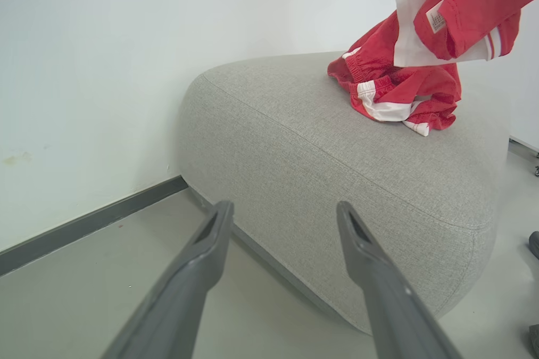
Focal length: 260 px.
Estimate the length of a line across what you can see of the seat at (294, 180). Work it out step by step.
Real span ≈ 55.7 cm
Edges: (175, 155), (497, 224)
Apparent span = √((497 - 175)² + (224 - 155)²) = 329 px
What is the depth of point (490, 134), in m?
0.483
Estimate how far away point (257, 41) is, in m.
0.602
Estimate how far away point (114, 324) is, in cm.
42.9
